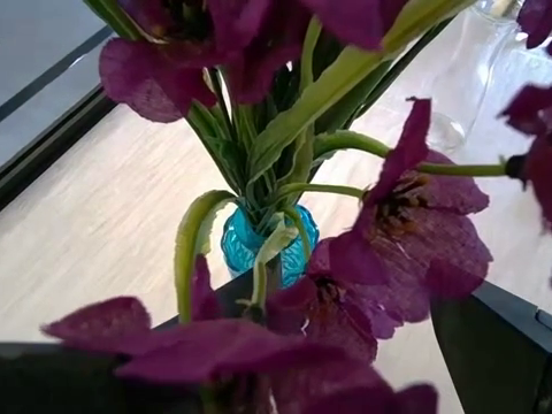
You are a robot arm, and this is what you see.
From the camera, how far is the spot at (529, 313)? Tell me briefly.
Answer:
6.8 cm, roughly.
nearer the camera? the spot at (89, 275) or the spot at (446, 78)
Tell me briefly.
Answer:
The spot at (89, 275) is the nearer one.
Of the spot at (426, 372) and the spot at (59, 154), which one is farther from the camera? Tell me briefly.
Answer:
The spot at (59, 154) is farther.
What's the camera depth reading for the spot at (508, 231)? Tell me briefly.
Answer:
Looks like 32.6 cm.
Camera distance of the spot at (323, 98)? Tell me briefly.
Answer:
About 8.3 cm.
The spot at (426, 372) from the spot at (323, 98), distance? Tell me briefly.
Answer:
It comes to 25.9 cm.
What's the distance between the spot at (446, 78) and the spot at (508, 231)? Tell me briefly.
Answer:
It comes to 20.9 cm.
